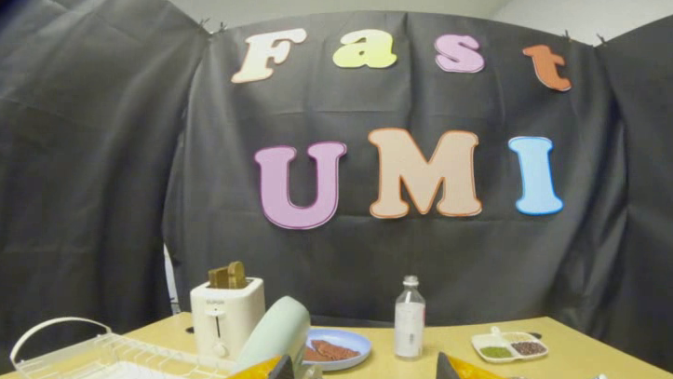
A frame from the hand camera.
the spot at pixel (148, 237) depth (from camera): 0.921 m.
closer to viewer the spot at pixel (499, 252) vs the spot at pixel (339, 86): The spot at pixel (499, 252).
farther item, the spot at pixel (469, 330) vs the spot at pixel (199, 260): The spot at pixel (199, 260).
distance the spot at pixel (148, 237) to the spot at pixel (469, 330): 1.084 m.
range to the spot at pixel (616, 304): 0.682 m.
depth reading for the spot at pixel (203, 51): 1.153 m.
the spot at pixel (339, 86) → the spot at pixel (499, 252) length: 0.850 m.
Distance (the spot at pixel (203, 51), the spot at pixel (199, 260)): 1.025 m.
